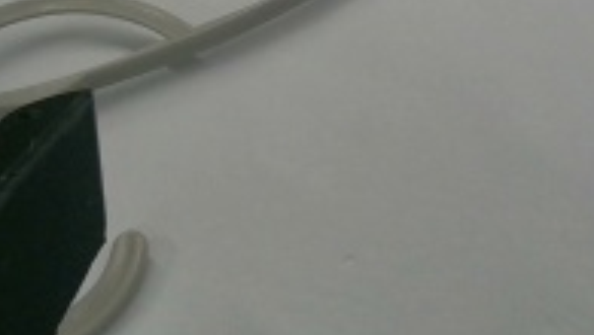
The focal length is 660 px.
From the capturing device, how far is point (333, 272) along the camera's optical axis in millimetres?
207

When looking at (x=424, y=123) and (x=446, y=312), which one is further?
(x=424, y=123)

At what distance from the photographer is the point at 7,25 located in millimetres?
267

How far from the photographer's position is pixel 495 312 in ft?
0.65

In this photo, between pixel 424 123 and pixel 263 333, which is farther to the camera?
pixel 424 123

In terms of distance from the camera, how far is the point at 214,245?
21.3cm

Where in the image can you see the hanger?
(159,44)

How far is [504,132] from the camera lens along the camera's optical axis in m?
0.23

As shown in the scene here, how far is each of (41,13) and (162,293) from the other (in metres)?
0.13

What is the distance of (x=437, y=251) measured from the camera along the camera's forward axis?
0.685 ft

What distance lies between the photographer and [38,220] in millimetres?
78

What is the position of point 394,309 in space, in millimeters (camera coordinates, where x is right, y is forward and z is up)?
(29, 200, -41)

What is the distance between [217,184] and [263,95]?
1.53 inches

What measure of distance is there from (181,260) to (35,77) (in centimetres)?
10.0

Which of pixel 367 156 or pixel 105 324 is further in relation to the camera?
pixel 367 156

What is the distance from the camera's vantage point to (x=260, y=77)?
0.25 m

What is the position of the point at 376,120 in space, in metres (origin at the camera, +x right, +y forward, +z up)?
(0.028, 0.234, 0.017)

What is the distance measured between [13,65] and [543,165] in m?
0.20
